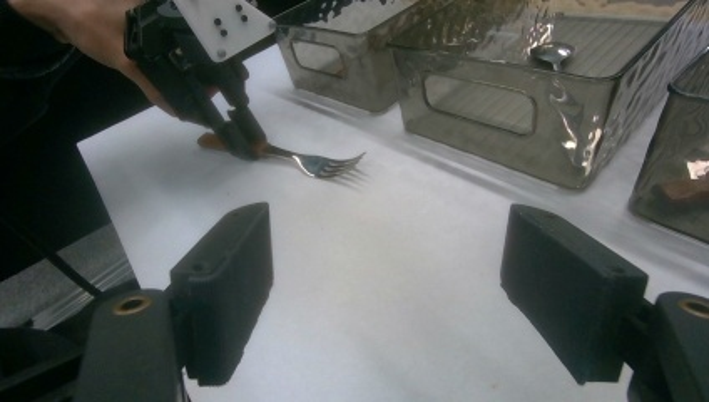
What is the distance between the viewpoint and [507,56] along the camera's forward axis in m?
0.364

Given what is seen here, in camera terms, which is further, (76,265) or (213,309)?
(76,265)

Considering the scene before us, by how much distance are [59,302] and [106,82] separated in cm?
75.2

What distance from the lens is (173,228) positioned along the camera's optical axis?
0.295 meters

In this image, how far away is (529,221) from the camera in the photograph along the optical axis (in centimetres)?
8.8

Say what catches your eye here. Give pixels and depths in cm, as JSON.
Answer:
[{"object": "fork", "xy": [325, 163], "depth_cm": 30.7}]

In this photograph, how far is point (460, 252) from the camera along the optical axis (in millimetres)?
215

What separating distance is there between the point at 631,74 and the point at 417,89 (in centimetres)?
13.0

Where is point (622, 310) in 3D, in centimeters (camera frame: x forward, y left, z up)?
(6.7, -5.1, -2.0)

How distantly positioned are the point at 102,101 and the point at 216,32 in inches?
43.19

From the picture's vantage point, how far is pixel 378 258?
225 millimetres

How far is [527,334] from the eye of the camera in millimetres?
173

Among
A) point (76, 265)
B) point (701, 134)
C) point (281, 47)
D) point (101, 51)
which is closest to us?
point (701, 134)

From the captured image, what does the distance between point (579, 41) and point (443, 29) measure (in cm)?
15.6

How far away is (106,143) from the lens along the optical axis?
1.451ft

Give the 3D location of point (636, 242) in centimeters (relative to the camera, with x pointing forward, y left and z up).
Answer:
(19.3, -15.2, -2.1)

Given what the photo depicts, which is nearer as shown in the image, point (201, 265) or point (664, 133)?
point (201, 265)

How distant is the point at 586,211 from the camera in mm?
214
